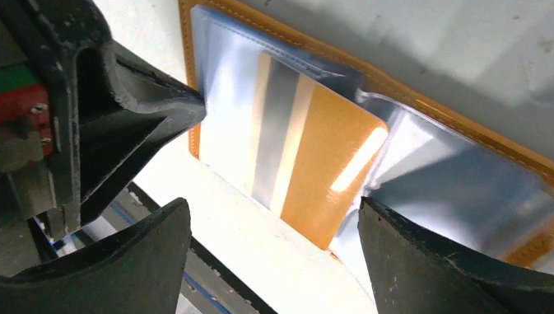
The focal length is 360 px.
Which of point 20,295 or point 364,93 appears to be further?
point 364,93

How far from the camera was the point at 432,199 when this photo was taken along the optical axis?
4.87 inches

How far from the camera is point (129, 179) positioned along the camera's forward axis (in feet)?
0.482

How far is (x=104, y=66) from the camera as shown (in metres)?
0.070

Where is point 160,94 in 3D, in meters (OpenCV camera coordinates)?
(-0.041, -0.022, 0.125)

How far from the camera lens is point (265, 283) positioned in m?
0.261

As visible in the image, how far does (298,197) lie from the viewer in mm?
161

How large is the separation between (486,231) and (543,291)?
0.081 meters

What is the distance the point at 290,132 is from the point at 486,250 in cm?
8.3

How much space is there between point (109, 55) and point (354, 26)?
0.249ft

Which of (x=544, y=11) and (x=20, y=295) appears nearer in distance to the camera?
(x=20, y=295)

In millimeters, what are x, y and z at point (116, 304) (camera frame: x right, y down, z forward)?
(-37, 34, 80)

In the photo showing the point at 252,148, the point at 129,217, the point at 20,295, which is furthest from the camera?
the point at 129,217

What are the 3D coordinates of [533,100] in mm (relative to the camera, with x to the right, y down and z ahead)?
(69, -15, 95)

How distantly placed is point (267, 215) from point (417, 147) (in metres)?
0.111

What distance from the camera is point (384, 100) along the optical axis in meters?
0.113

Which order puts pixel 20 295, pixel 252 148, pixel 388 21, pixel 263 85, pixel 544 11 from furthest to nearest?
pixel 252 148, pixel 263 85, pixel 388 21, pixel 544 11, pixel 20 295

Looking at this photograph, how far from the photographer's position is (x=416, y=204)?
0.422 ft

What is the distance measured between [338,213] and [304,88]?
0.056 m

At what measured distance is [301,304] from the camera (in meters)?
0.244

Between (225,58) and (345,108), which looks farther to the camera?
(225,58)

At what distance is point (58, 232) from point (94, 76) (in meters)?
0.067

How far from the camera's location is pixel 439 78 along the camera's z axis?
0.348 ft
